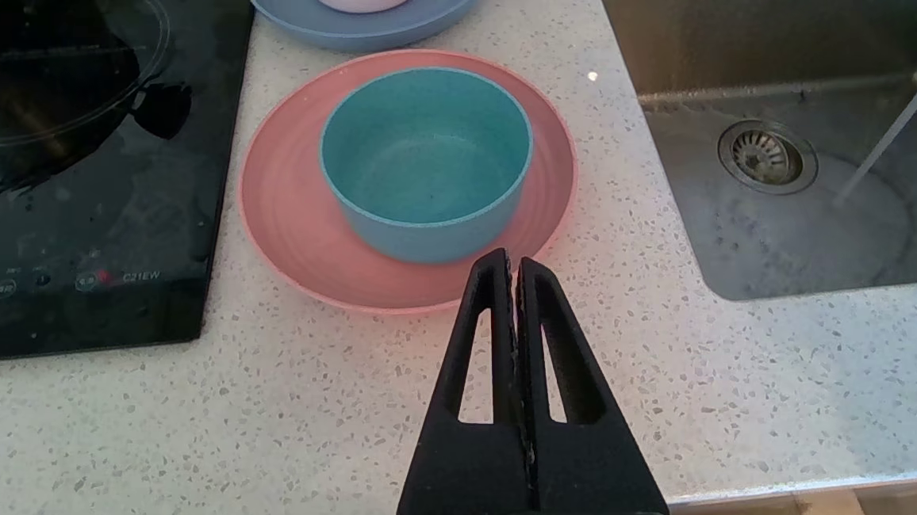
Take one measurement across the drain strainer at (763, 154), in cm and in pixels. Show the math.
Real size ≈ 11.1 cm
Edge pixels: (723, 134), (814, 180)
Apparent size = √((814 − 723)² + (180 − 134)²) = 102 px
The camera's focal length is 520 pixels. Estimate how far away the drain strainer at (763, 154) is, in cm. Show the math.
Distance from the camera = focal length × real size ÷ apparent size = 520 × 11.1 ÷ 102 = 56.6 cm
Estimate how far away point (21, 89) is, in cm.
37.8
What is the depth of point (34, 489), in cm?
25.4
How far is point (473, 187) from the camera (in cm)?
29.0
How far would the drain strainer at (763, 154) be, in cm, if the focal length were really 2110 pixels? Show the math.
Distance from the camera = focal length × real size ÷ apparent size = 2110 × 11.1 ÷ 102 = 229.6 cm
